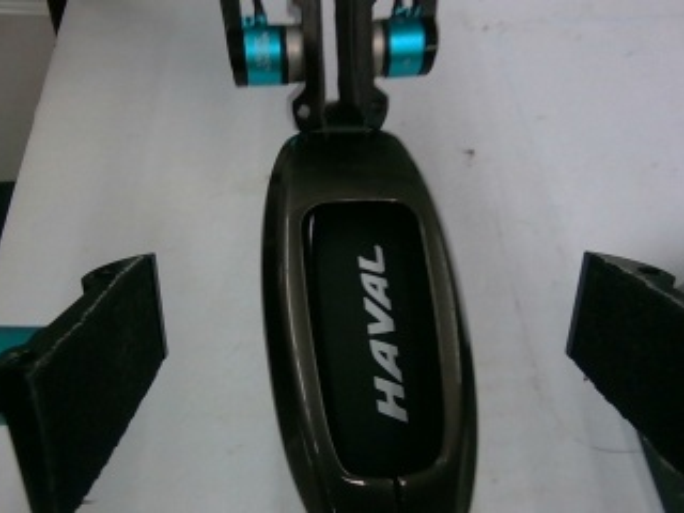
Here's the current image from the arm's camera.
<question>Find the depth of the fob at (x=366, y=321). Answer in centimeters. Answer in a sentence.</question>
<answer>In camera coordinates, the fob at (x=366, y=321) has a depth of 9.9 cm.</answer>
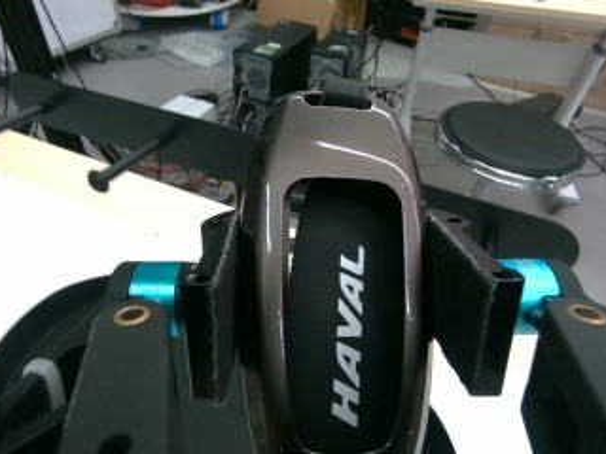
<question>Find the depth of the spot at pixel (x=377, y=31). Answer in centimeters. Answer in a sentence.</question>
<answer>In camera coordinates, the spot at pixel (x=377, y=31) has a depth of 260.9 cm.</answer>
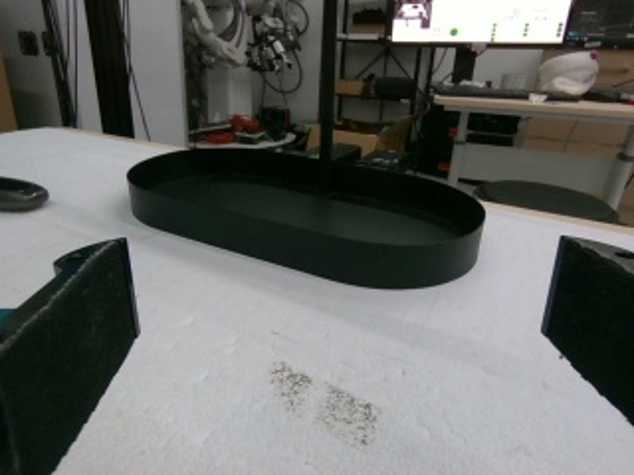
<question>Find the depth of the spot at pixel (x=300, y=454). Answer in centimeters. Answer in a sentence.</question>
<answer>In camera coordinates, the spot at pixel (x=300, y=454) has a depth of 15.2 cm.</answer>
